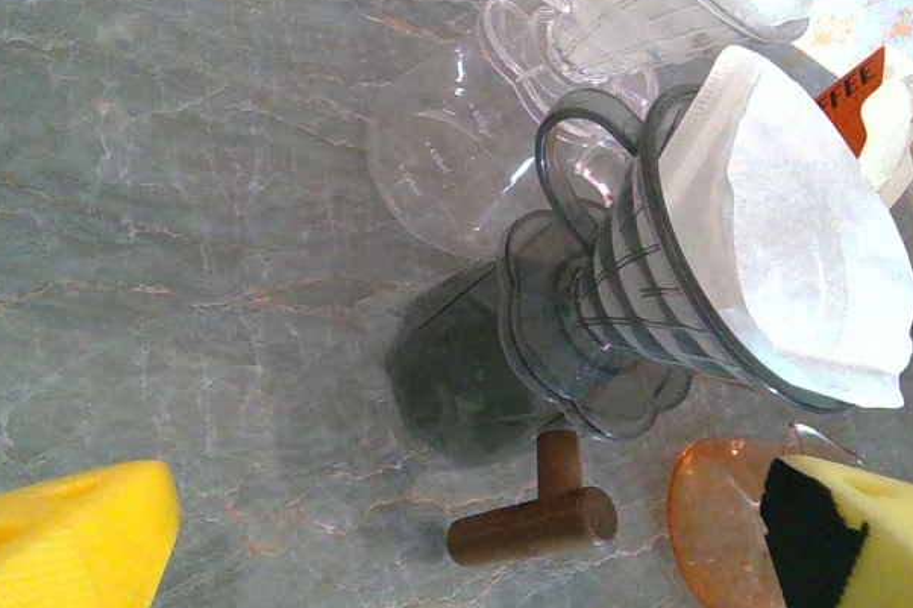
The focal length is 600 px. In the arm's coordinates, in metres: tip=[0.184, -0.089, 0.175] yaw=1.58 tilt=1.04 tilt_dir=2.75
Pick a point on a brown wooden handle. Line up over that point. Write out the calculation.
Brown wooden handle: pixel (569, 517)
Spot straight below the gripper: (223, 534)
Gap right in the image ≈ 0.092 m
Gap up in the image ≈ 0.004 m
Image right, in the arm's axes = (cos(yaw), sin(yaw)) = (cos(1.58), sin(1.58)) = (-0.009, 1.000)
Image up, in the arm's axes = (-sin(yaw), cos(yaw)) = (-1.000, -0.009)
Move = gap right × image right + gap up × image up = 0.092 × (-0.009, 1.000) + 0.004 × (-1.000, -0.009) = (-0.005, 0.092) m
New position = tip + move = (0.184, -0.089) + (-0.005, 0.092) = (0.179, 0.003) m
Length of the move = √((-0.005)² + 0.092²) = 0.092 m
Lined up before moving (within 0.02 m)? 0.092 ≥ 0.02, so no
